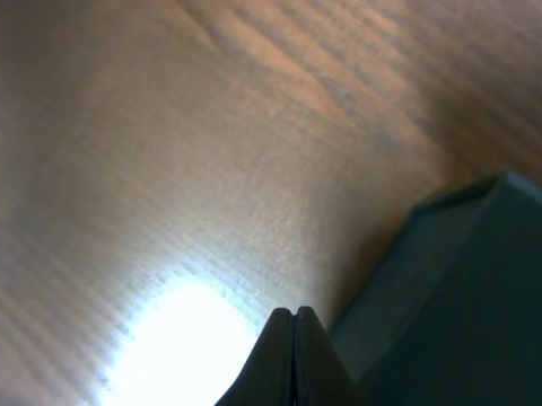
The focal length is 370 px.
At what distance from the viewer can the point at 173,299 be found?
17.4 cm

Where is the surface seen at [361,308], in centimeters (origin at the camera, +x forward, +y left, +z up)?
(15.6, -3.9, -4.5)

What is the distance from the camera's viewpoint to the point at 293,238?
6.78 inches

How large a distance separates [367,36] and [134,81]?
0.395ft

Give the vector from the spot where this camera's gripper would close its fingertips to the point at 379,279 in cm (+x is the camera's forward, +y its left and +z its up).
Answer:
(6.3, -4.3, 0.1)

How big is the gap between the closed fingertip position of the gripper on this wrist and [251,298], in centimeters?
7.8

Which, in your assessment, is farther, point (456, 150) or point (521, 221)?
point (456, 150)

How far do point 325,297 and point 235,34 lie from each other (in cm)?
13.9

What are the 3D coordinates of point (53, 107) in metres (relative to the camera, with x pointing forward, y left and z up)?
(0.192, 0.111, 0.049)

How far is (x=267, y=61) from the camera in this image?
185mm

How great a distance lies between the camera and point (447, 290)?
91 millimetres

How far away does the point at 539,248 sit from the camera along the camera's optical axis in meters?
0.09

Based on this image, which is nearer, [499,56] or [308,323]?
[308,323]

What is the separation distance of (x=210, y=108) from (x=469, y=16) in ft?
0.45

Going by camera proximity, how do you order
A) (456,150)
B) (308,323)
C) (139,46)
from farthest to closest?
(139,46) > (456,150) > (308,323)

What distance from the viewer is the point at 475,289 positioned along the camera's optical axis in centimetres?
9.1

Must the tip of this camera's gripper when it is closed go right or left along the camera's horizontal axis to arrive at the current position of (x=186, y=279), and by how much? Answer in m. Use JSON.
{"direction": "left", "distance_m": 0.044}

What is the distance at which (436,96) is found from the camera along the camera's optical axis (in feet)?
0.57

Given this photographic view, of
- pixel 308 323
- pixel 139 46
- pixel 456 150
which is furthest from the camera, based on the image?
pixel 139 46

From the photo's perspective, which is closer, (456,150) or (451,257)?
(451,257)

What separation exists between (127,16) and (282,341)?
19.1 cm

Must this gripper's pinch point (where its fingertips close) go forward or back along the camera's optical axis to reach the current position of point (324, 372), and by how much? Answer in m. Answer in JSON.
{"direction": "back", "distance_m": 0.032}

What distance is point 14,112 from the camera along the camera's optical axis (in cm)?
19.4

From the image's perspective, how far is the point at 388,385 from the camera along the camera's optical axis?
0.09 metres

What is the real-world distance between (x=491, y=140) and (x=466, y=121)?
15mm

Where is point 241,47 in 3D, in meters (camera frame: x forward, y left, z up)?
(0.187, 0.015, 0.079)
